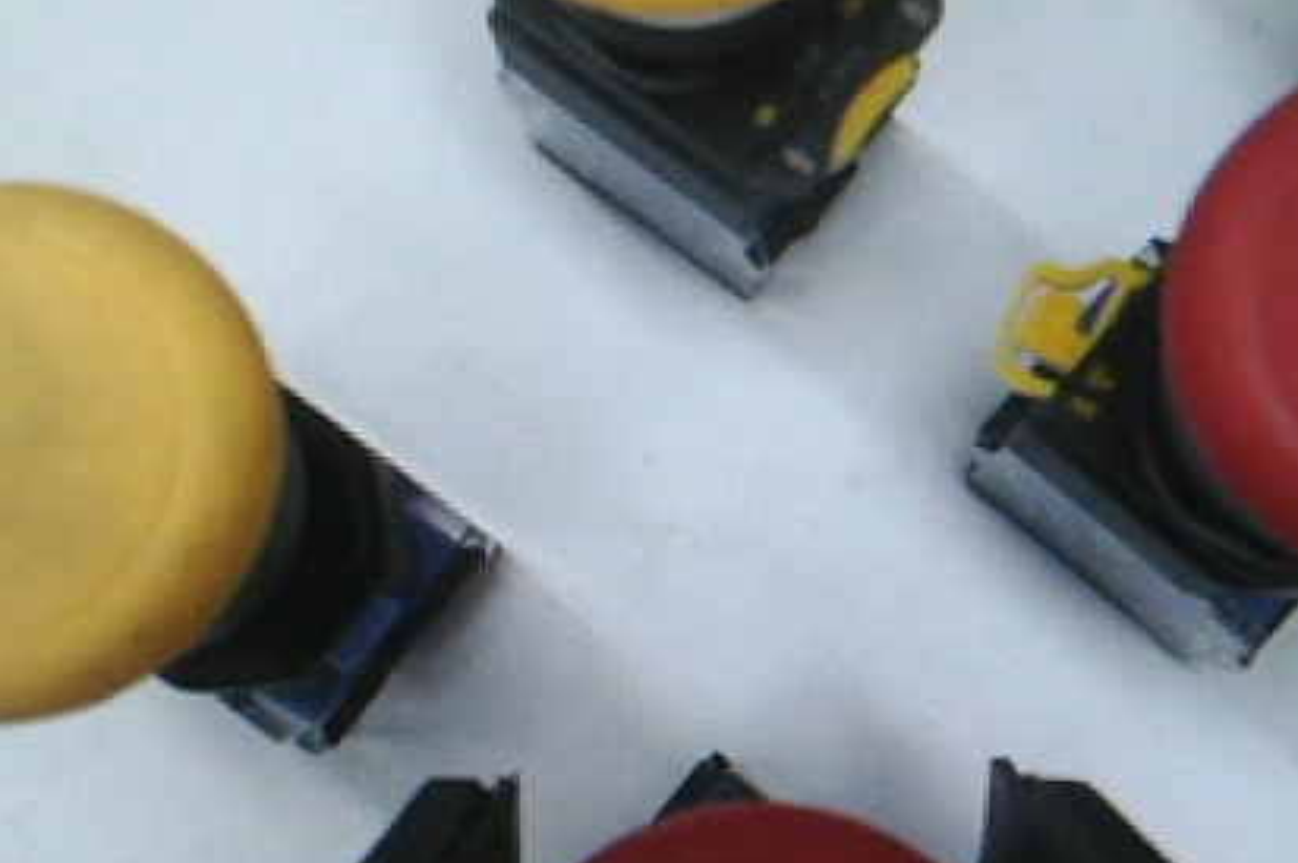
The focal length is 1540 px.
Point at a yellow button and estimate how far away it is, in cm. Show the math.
Location: (11, 426)
Edges: (11, 187), (11, 716)
Size in pixels = 716 - 187 = 529 px
Real size ~ 3.6 cm
Depth = focal length * real size / size in pixels = 1540 * 3.6 / 529 = 10.5 cm
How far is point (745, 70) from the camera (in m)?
0.141
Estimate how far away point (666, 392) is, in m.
0.180
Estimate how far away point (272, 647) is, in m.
0.140
